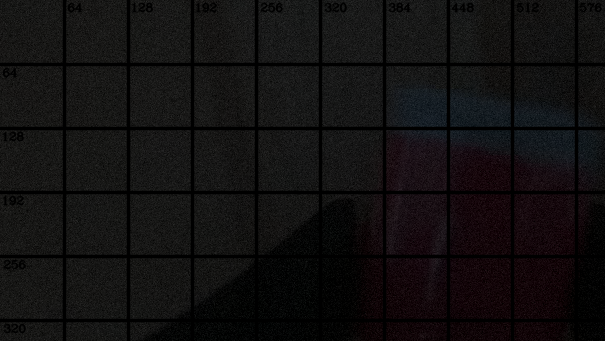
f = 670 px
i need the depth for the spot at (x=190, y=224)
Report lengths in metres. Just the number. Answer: 0.116
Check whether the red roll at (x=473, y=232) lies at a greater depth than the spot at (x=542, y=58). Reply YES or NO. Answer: NO.
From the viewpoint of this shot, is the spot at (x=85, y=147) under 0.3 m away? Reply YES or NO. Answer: YES.
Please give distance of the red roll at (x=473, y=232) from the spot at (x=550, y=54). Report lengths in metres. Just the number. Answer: 0.041
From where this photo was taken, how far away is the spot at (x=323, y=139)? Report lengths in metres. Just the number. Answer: 0.112
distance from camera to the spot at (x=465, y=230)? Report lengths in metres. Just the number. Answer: 0.079
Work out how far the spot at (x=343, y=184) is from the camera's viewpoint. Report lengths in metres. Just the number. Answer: 0.111
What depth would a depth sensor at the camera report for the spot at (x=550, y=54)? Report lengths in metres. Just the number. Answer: 0.104
